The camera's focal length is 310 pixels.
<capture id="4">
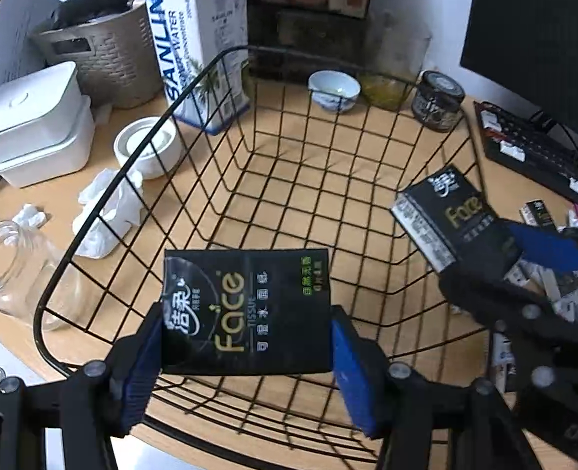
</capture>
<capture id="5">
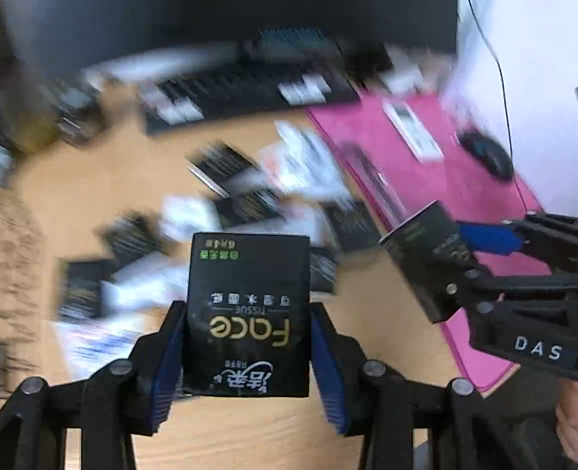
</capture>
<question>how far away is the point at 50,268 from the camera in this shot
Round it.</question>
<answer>23 centimeters</answer>
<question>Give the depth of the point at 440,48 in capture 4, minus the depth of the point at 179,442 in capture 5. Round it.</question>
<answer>23 centimeters</answer>
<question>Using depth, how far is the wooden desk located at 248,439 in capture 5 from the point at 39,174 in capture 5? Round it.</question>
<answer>39 centimeters</answer>
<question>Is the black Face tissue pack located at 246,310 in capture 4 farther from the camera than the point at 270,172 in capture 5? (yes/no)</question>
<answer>no</answer>
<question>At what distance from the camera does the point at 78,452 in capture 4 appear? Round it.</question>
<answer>4 centimeters</answer>
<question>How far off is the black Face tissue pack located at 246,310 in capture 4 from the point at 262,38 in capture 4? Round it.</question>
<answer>38 centimeters</answer>
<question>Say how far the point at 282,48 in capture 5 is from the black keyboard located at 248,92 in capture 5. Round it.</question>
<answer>17 centimeters</answer>
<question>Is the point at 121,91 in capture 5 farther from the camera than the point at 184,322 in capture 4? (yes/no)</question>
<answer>yes</answer>
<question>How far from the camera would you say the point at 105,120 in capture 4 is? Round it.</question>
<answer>33 centimeters</answer>
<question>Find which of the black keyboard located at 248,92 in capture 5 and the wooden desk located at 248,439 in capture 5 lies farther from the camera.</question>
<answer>the black keyboard</answer>
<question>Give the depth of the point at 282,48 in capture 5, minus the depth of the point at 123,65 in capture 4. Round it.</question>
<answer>18 centimeters</answer>
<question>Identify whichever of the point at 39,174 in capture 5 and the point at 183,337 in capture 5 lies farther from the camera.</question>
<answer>the point at 39,174 in capture 5</answer>
